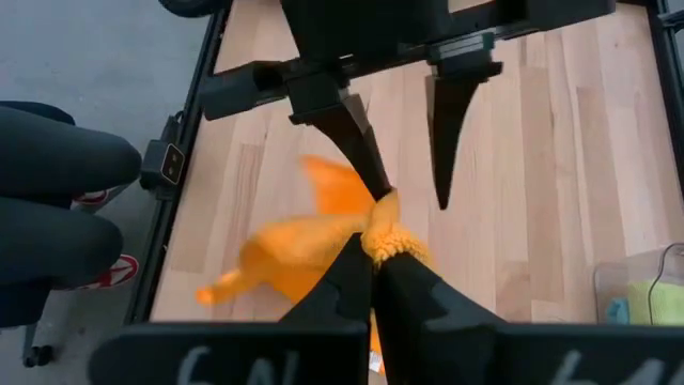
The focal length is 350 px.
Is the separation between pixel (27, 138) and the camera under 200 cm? yep
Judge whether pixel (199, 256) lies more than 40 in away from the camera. nope
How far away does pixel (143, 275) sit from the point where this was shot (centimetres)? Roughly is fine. 42 cm
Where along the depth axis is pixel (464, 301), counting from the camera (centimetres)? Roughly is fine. 6 cm
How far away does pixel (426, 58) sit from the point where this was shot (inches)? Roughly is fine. 6 in
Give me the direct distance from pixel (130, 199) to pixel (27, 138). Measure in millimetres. 626 mm
